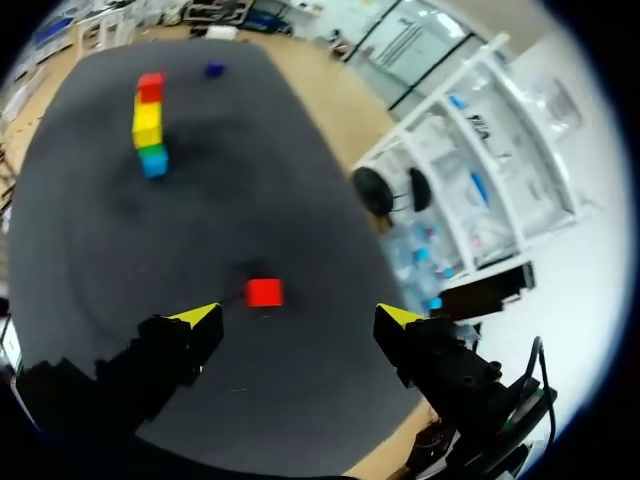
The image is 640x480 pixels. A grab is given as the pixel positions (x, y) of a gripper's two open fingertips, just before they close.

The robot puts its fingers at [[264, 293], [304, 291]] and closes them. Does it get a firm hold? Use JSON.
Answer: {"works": false, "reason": "finger_hits_object"}

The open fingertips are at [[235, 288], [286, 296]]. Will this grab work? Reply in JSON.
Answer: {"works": true}

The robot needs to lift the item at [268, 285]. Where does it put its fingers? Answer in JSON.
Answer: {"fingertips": [[239, 294], [282, 294]]}

